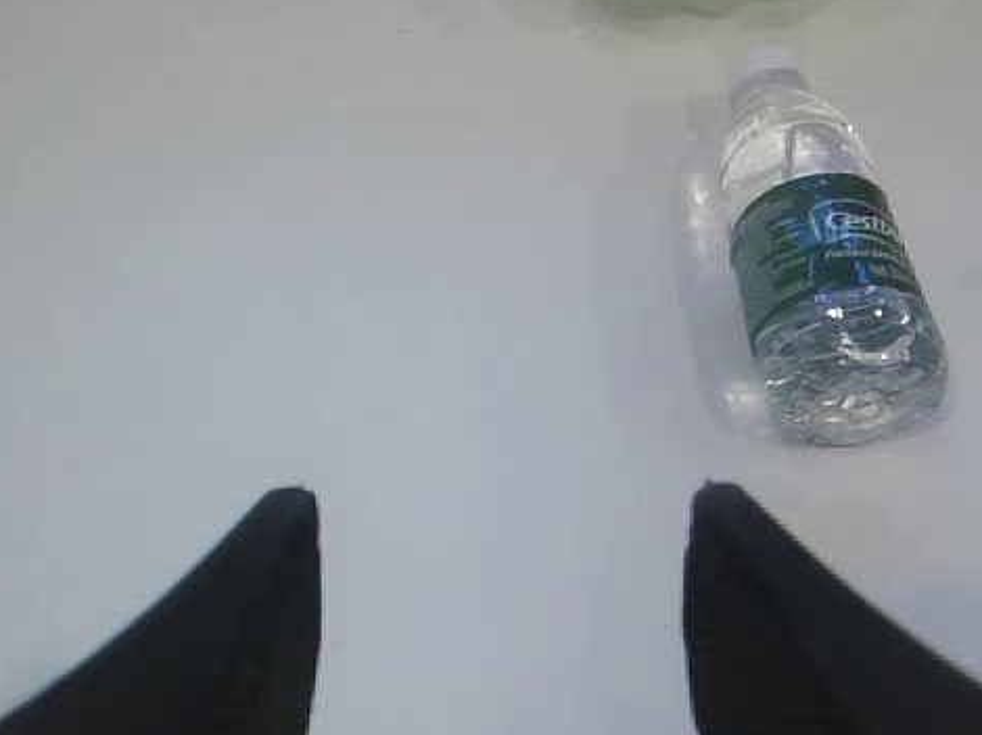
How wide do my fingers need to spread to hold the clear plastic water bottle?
Approximately 5.6 centimetres
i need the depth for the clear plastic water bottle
Approximately 33.7 centimetres
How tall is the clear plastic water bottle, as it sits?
Approximately 5.8 centimetres
